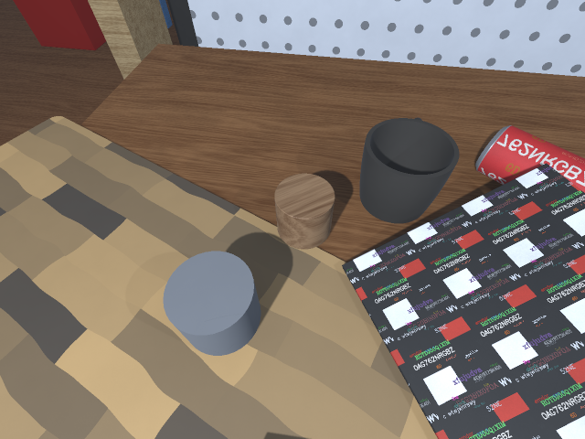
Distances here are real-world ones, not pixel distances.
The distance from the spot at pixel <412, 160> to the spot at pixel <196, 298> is 9.7 in.
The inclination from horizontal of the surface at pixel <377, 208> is 83 degrees.
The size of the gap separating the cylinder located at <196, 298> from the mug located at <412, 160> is 5.3 in.
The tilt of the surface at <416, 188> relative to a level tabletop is 88 degrees.
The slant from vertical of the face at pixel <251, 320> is 0 degrees.
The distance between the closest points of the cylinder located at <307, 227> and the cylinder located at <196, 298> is 2.1 in.
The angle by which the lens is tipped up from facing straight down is 37 degrees.
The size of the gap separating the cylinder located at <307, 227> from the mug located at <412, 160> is 1.4 in.
